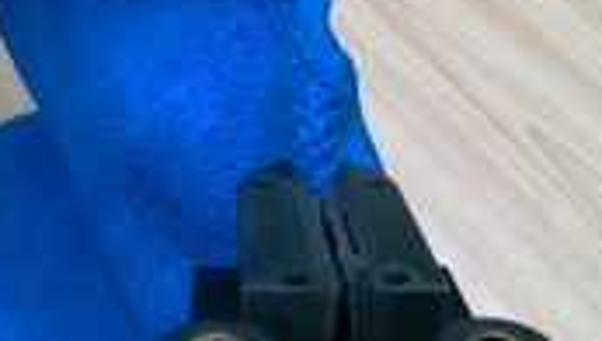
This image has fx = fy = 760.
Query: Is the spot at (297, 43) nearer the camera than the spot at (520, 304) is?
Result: Yes.
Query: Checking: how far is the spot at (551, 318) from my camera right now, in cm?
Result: 21.5 cm.
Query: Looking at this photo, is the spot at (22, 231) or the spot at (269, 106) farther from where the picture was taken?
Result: The spot at (22, 231).
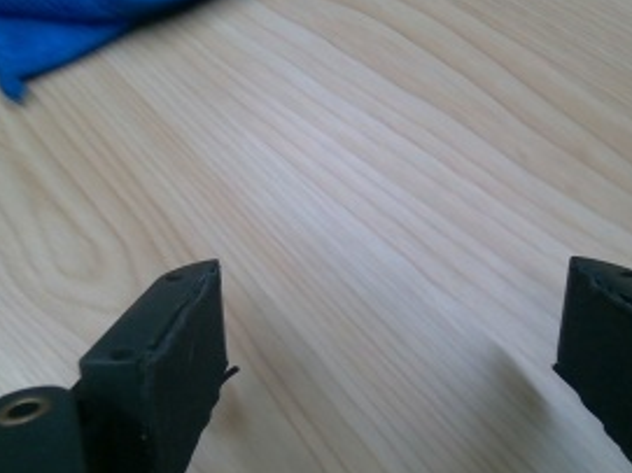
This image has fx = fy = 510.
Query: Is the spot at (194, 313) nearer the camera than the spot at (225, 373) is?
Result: Yes.
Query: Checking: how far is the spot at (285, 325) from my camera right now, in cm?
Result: 11.8 cm.
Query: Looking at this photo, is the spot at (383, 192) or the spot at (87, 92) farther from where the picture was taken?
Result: The spot at (87, 92).
